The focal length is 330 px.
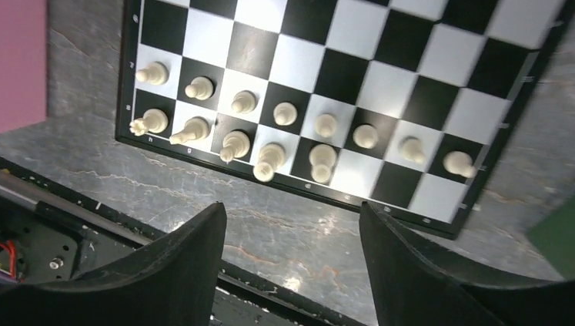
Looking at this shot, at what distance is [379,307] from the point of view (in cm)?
11.5

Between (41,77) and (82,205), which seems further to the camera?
(82,205)

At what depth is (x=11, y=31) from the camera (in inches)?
9.01

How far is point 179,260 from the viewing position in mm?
91

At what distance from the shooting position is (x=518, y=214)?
10.01 inches

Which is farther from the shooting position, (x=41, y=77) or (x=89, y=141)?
(x=89, y=141)

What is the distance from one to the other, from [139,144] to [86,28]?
0.310 feet

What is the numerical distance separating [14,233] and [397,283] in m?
0.371

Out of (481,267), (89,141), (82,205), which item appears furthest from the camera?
(82,205)

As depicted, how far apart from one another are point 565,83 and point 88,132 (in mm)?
364

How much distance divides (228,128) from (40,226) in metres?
0.217

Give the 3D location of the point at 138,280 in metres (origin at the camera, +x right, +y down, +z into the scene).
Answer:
(-0.031, 0.025, 0.070)

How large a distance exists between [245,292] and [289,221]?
0.310ft

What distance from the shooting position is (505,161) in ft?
0.796

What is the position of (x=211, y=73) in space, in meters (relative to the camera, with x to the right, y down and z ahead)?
(-0.053, -0.063, 0.236)

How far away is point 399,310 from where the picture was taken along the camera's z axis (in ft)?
0.306

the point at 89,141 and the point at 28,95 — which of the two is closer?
the point at 28,95

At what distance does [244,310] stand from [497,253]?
235 millimetres

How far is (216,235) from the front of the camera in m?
0.133

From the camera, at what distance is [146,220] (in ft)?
1.002

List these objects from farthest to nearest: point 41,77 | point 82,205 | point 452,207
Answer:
point 82,205 > point 41,77 > point 452,207

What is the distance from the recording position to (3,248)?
12.71 inches

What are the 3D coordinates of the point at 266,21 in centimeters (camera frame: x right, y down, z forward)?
(-1.3, -9.2, 21.9)
